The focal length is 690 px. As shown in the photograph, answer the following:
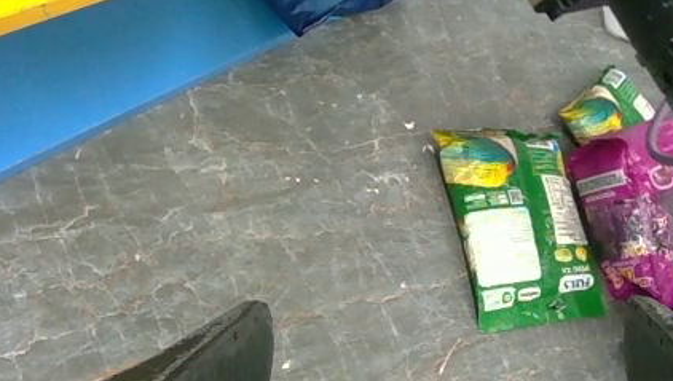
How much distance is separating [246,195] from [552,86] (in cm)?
34.9

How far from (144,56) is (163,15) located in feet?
0.13

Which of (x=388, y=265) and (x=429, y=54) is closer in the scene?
(x=388, y=265)

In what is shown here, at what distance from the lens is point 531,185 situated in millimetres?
541

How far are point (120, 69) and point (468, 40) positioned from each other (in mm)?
316

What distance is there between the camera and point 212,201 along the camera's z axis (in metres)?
0.46

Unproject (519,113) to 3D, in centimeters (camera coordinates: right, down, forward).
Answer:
(16.9, -7.1, 62.3)

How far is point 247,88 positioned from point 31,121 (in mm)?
142

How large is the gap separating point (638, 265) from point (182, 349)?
49.2 cm

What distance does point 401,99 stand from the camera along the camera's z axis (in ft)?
1.86

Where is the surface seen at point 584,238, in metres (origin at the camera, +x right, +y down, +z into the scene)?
(0.208, 0.040, 0.553)

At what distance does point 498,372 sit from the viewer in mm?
479

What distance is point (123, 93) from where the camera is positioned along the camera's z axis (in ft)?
1.51

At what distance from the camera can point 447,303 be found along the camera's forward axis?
0.49 metres

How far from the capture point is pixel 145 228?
0.43 m

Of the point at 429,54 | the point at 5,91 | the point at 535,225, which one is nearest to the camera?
the point at 5,91

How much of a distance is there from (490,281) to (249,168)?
0.19 metres

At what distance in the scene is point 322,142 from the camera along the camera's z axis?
51.4 centimetres

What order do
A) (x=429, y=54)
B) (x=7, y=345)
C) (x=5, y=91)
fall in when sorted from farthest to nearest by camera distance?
(x=429, y=54), (x=5, y=91), (x=7, y=345)

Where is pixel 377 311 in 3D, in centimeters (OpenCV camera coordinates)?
(2.8, 8.2, 46.4)

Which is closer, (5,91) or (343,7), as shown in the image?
(5,91)

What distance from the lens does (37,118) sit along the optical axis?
0.43m

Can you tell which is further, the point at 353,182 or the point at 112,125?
the point at 353,182
